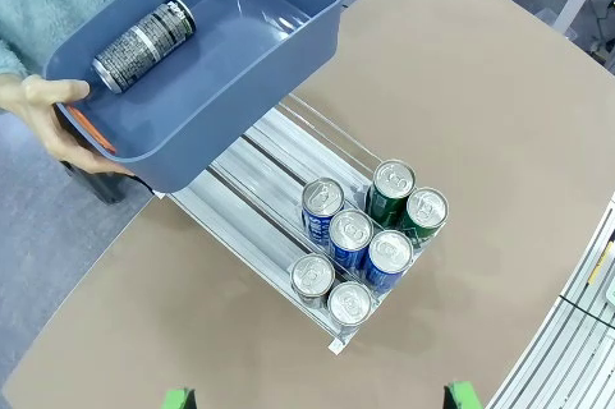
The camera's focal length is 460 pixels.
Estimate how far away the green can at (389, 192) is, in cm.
54.9
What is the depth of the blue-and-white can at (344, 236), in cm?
54.0
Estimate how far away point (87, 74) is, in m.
0.430
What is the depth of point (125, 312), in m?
0.651
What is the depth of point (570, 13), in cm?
144.5
